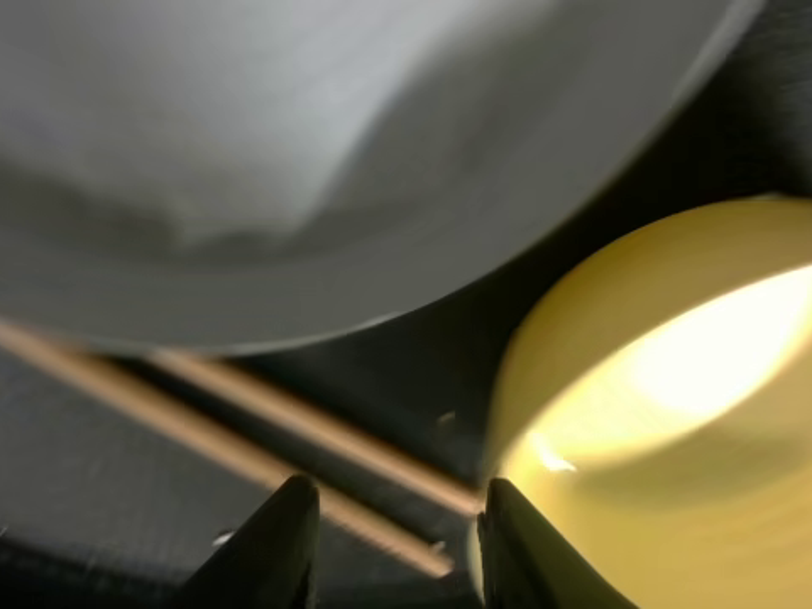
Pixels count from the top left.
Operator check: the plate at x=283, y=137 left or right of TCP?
left
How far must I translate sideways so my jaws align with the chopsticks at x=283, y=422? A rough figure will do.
left 1 in
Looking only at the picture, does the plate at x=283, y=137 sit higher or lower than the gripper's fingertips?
higher
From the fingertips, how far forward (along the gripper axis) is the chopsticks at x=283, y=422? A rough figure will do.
2 in
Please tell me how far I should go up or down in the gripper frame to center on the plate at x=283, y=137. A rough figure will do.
up 2 in
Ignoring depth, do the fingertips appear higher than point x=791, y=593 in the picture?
yes
